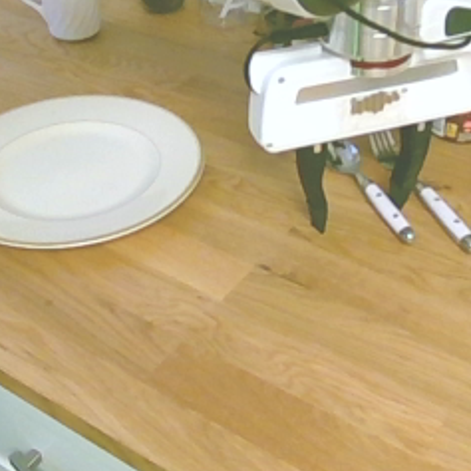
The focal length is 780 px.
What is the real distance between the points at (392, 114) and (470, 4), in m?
0.10
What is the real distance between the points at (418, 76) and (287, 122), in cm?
11.3
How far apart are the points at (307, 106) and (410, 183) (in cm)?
14.2
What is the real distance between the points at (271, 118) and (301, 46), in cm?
5.8
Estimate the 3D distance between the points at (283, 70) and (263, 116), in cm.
3.9
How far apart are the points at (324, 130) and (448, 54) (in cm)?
11.2
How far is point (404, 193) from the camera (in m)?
0.70
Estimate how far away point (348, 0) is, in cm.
47.6
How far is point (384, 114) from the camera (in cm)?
62.6
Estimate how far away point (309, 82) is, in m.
0.59
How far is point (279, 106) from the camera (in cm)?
59.2
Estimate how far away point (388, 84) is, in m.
0.61
